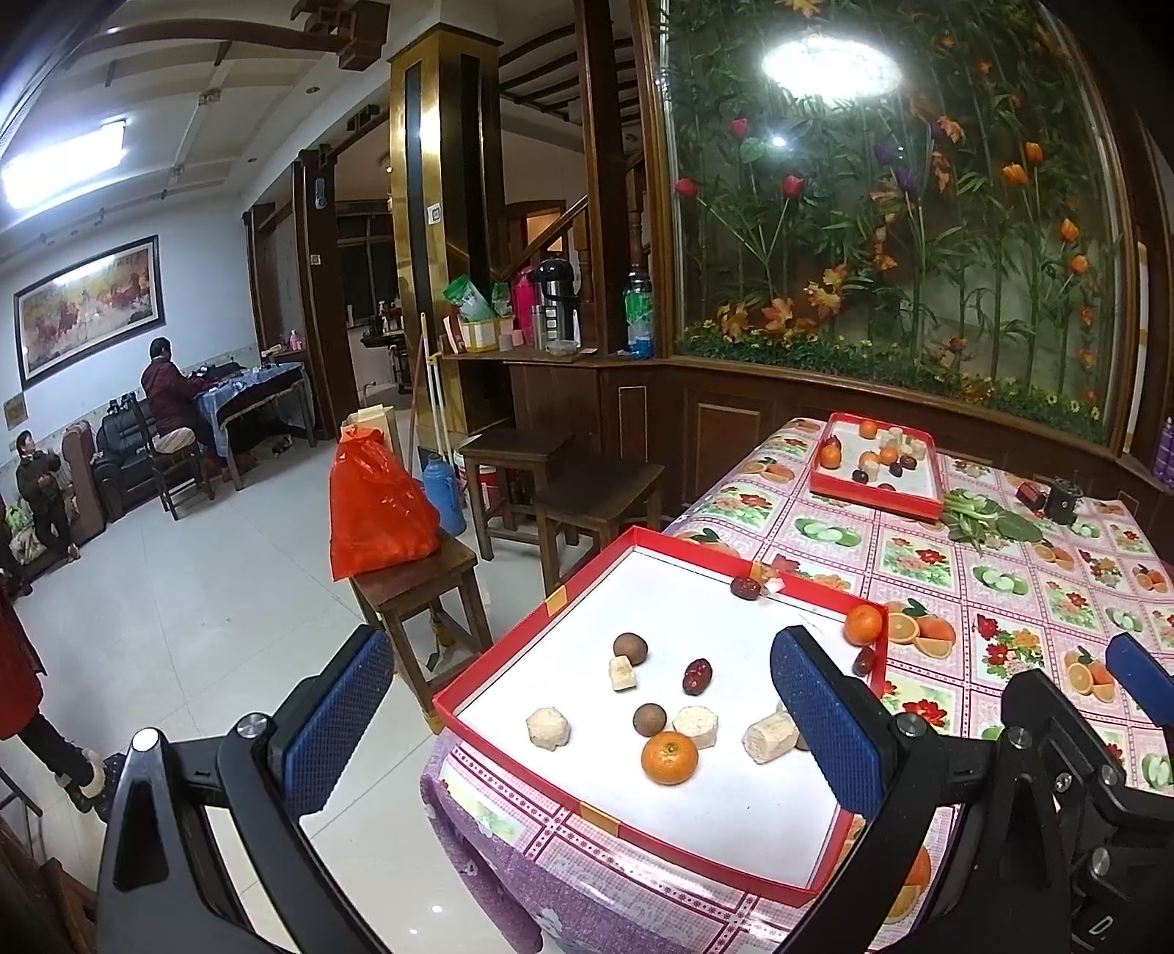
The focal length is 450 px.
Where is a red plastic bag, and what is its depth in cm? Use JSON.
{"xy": [385, 521], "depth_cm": 90.3}
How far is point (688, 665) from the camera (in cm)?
29.8
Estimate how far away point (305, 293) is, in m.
2.868
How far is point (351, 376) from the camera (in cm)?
331.8
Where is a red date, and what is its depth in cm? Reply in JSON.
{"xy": [698, 674], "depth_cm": 28.9}
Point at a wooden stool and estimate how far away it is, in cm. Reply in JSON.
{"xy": [593, 494], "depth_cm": 127.5}
